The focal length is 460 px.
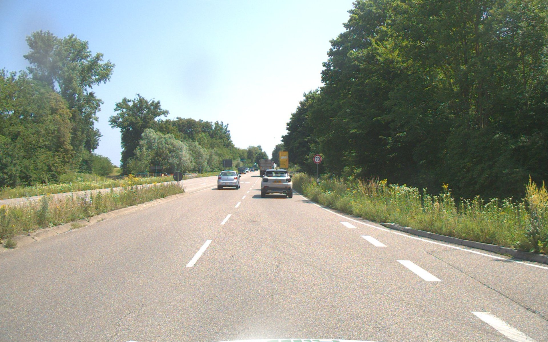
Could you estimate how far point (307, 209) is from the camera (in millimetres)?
18429

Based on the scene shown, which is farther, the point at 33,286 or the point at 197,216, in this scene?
the point at 197,216

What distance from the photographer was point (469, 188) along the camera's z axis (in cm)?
2025

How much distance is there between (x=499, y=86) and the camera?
62.2 feet

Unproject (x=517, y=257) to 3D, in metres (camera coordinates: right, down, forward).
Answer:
(4.53, 1.54, 8.54)

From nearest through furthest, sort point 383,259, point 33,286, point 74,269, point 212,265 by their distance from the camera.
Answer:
1. point 33,286
2. point 74,269
3. point 212,265
4. point 383,259

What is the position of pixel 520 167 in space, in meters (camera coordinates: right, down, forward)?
(9.33, -0.13, 17.41)

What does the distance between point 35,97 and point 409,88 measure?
55.3 metres

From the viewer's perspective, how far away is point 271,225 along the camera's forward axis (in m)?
13.0

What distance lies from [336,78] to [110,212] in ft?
84.1

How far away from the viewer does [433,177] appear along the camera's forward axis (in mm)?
24969

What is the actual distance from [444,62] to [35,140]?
197 feet

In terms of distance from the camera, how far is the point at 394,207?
14.1 meters

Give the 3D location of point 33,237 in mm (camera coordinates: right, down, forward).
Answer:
(-5074, 1327, 9791)

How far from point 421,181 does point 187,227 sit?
54.2ft

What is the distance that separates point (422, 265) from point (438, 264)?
14.9 inches

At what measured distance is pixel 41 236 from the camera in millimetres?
9940

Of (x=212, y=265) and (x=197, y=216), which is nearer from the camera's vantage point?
(x=212, y=265)

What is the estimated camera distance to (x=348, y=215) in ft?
54.0

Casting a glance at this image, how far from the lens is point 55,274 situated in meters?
6.79

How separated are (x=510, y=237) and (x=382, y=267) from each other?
129 inches

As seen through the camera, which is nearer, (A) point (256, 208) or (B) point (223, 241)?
(B) point (223, 241)

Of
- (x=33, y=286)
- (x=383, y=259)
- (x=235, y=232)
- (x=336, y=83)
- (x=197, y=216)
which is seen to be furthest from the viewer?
(x=336, y=83)
